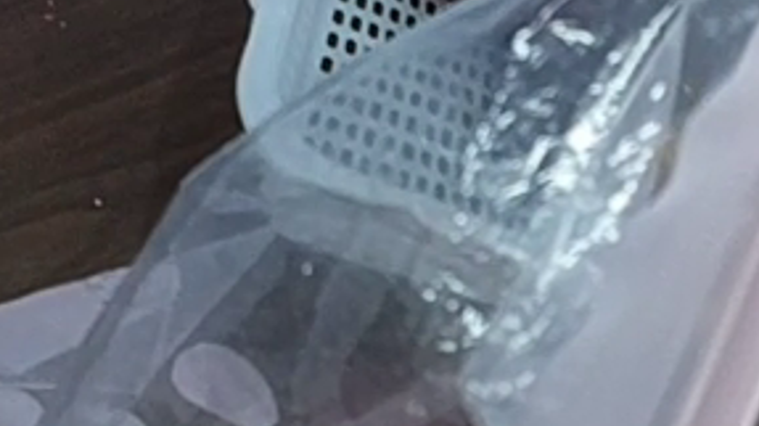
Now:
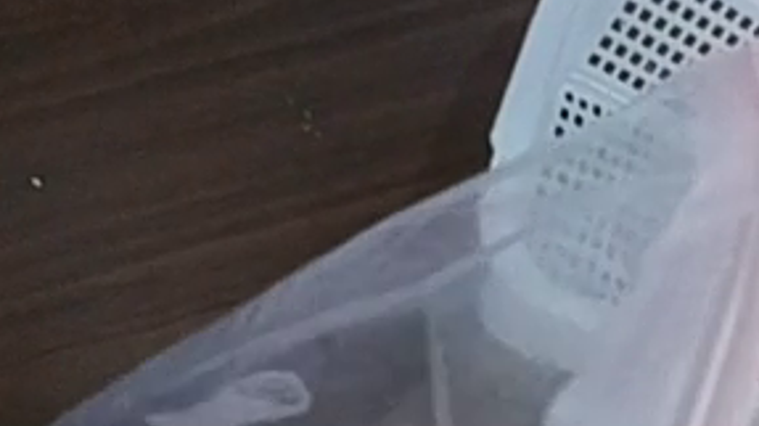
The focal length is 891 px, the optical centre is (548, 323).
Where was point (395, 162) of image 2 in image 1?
[154, 46]
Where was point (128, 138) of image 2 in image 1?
out of view
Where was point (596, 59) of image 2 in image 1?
out of view
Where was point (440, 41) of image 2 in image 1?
out of view
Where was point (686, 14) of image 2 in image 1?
out of view
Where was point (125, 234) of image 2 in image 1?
out of view
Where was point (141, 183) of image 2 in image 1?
out of view
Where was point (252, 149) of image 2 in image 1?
out of view
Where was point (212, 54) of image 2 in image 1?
out of view
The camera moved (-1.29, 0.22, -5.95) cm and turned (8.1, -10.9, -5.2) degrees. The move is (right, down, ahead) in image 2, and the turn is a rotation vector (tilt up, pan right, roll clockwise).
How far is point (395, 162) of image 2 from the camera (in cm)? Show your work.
In image 1: (154, 46)
Lens distortion: too large to triangulate
Depth by eye: about 45.4 cm
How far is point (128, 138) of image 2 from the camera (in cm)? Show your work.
In image 1: out of view, so can't triangulate
Depth by eye: about 39.0 cm
